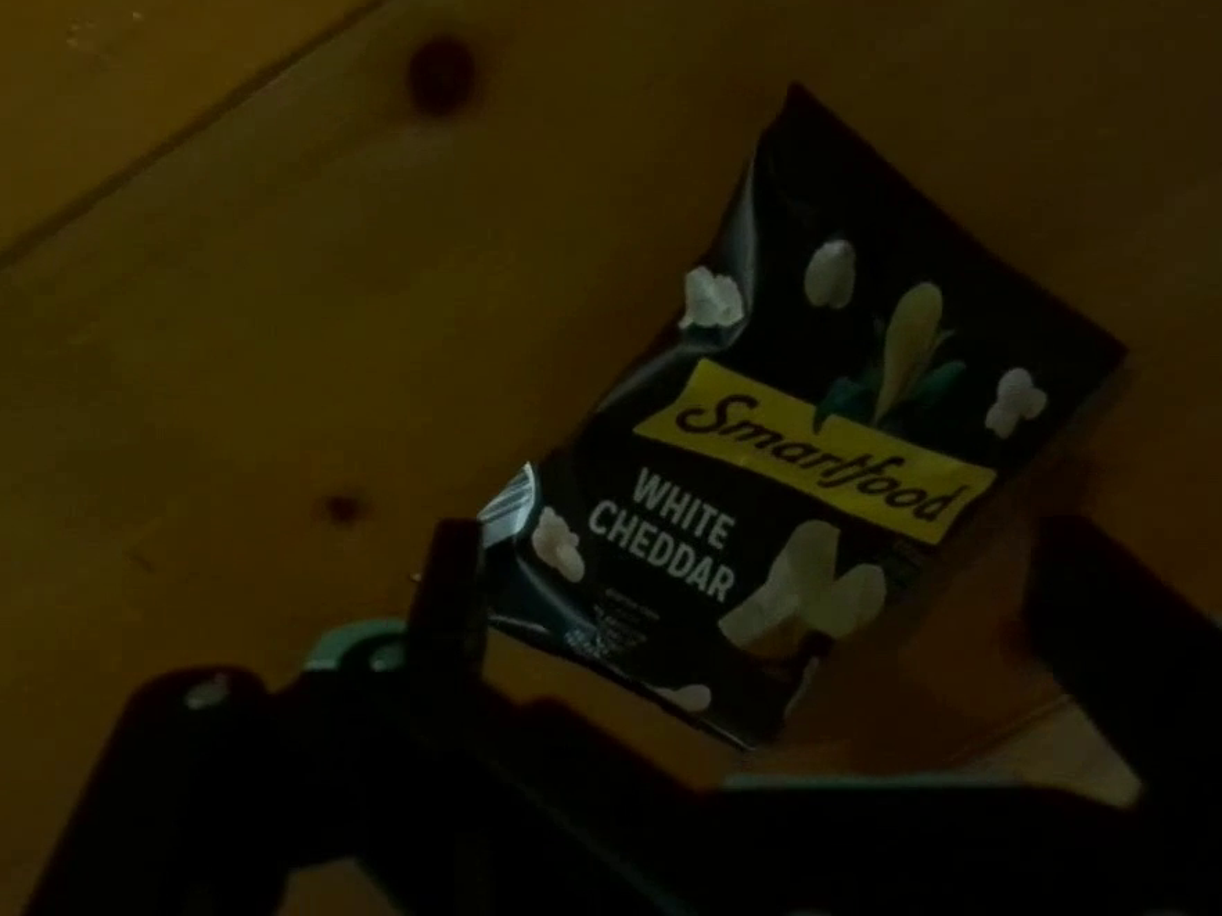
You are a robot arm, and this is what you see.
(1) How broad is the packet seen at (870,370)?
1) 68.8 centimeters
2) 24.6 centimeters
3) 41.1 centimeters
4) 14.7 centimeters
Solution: 4) 14.7 centimeters
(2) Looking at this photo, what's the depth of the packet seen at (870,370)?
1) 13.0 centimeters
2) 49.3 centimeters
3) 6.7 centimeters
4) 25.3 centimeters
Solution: 4) 25.3 centimeters
